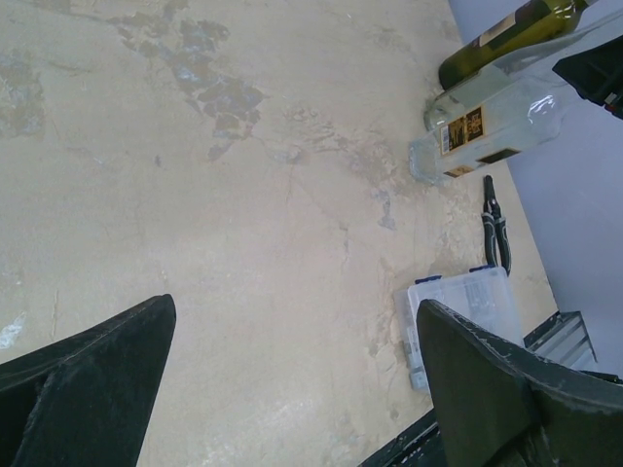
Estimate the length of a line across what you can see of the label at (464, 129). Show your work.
Actual span: about 6.6 cm
Edge pixels: (440, 142), (483, 120)
Span in the image = sqrt((483 - 440)^2 + (142 - 120)^2) = 48 px
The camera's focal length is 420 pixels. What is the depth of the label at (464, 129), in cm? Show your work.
Depth = focal length * actual span / span in the image = 420 * 6.6 / 48 = 57.8 cm
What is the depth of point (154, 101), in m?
0.423
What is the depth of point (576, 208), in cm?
75.3
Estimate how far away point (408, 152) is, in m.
0.628
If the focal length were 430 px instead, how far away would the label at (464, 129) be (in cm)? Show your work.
Depth = focal length * actual span / span in the image = 430 * 6.6 / 48 = 59.1 cm
